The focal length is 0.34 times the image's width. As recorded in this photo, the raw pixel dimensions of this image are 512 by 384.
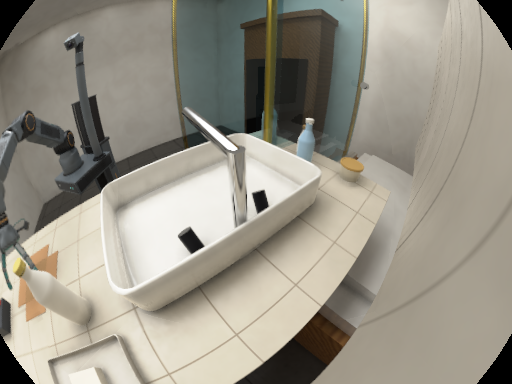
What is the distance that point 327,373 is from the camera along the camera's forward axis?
128 millimetres

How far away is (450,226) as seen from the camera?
108mm

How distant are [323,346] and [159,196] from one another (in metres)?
0.941

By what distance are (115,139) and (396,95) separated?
4130mm

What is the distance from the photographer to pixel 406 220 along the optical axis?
1.127 ft

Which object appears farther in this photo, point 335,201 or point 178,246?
point 335,201

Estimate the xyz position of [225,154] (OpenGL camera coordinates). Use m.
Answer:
(-0.044, 0.054, -0.248)

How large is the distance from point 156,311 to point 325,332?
1.963 feet

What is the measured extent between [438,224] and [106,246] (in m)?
0.553

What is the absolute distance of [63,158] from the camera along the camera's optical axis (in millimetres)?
534

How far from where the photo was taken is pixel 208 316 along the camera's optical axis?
255 millimetres

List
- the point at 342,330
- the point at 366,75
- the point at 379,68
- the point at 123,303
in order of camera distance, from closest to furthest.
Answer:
1. the point at 123,303
2. the point at 342,330
3. the point at 379,68
4. the point at 366,75

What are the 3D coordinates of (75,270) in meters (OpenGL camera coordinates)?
(-0.490, -0.213, -0.261)

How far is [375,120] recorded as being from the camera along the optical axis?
1470mm

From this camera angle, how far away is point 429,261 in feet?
0.401

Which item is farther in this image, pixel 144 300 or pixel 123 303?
pixel 123 303

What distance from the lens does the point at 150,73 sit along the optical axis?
7.313 feet

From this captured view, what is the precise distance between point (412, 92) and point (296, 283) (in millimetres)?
1937

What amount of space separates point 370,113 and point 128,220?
2126mm

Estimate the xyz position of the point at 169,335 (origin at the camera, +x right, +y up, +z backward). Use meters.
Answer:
(-0.155, -0.257, -0.214)

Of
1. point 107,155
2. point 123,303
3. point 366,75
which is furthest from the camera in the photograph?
point 366,75

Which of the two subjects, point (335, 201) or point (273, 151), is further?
point (273, 151)

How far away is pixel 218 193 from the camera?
51.3 cm
